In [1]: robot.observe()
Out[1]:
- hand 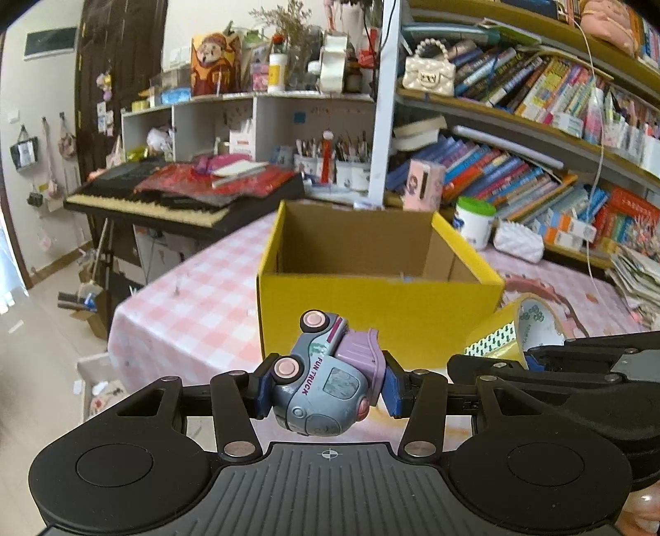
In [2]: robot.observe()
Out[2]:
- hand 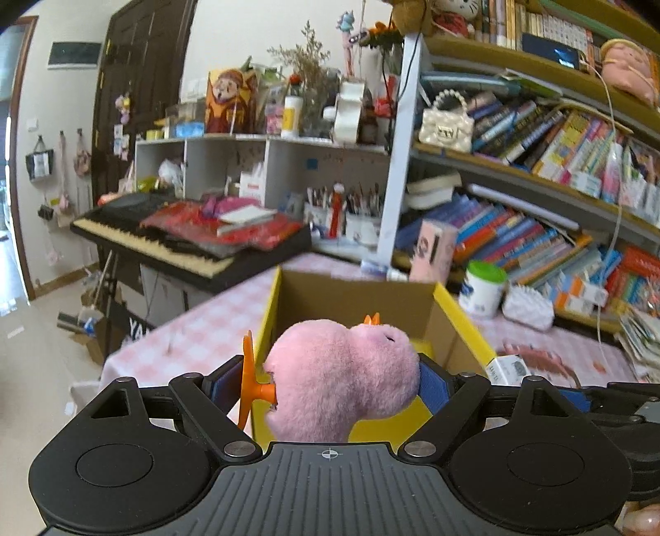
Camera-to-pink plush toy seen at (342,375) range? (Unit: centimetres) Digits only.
11.3
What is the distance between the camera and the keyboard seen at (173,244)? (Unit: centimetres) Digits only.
68.5
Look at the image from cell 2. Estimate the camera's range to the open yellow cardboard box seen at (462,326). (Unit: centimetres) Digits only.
35.8
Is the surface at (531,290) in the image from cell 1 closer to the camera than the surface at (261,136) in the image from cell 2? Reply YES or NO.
YES
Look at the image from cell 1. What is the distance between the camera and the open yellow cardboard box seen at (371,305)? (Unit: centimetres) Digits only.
27.6
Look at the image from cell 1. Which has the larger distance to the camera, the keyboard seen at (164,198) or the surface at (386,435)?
keyboard seen at (164,198)
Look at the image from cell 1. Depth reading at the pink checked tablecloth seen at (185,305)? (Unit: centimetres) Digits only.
39.9
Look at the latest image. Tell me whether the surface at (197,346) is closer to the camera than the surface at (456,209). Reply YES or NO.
YES
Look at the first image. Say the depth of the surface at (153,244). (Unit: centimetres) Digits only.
125.3
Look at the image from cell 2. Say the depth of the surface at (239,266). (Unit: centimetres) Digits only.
64.9
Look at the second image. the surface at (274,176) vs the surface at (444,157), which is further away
surface at (274,176)
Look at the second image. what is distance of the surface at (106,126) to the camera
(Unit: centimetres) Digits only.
156.4
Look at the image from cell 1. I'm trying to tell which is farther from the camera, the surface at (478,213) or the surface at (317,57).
surface at (317,57)
